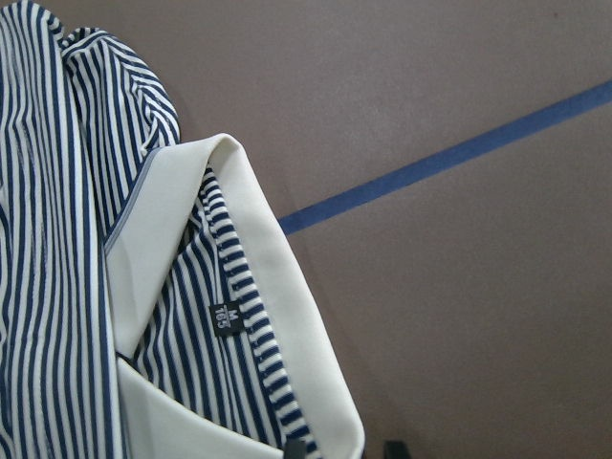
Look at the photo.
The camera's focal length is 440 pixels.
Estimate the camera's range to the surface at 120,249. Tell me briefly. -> Roughly 21.7 centimetres.
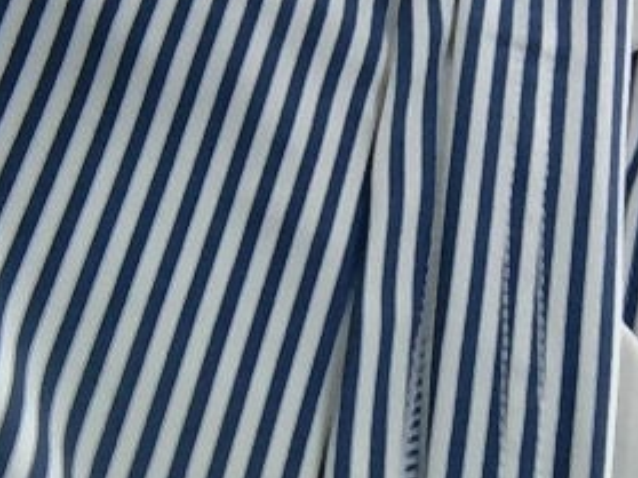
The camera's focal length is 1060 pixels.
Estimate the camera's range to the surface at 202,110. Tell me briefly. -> Roughly 19.8 centimetres.
